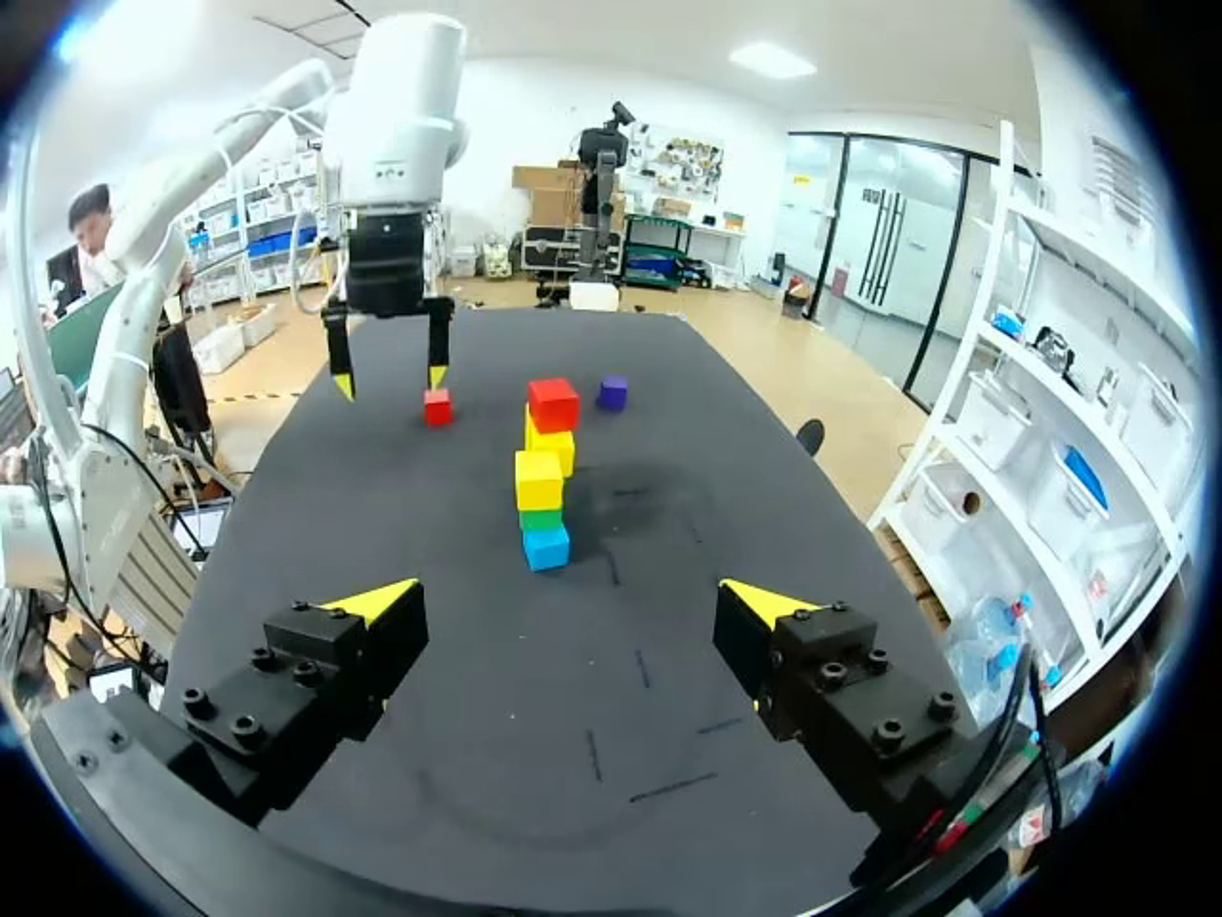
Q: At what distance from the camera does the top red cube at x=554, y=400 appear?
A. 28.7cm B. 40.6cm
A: A
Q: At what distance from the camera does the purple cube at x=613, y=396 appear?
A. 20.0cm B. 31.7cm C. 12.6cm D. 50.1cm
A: D
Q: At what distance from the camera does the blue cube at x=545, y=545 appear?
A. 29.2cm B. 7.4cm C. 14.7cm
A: A
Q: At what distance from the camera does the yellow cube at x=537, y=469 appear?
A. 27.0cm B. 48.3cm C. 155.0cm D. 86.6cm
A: A
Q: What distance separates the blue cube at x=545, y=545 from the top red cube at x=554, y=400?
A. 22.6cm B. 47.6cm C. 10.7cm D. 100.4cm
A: C
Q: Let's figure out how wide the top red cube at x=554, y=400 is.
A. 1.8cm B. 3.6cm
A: B
